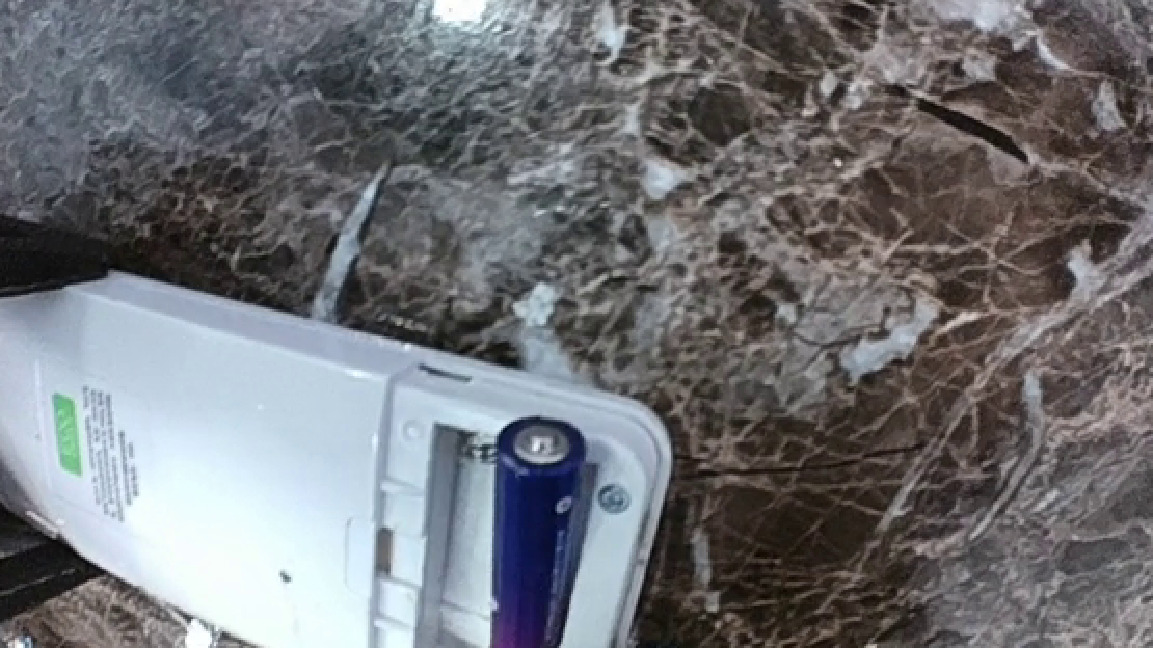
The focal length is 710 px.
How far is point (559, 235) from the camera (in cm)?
9.7
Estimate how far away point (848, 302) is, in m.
0.090
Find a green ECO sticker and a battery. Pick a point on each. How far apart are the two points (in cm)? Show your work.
Green ECO sticker: pixel (63, 408), depth ~ 10.1 cm
Battery: pixel (539, 453), depth ~ 7.7 cm
Difference in the image plane ~ 8.6 cm
Depth difference = 10.1 - 7.7 = 2.4 cm
Distance = sqrt(difference in the image plane**2 + depth difference**2) = sqrt(8.6**2 + 2.4**2) = 8.9 cm
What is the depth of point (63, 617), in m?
0.143
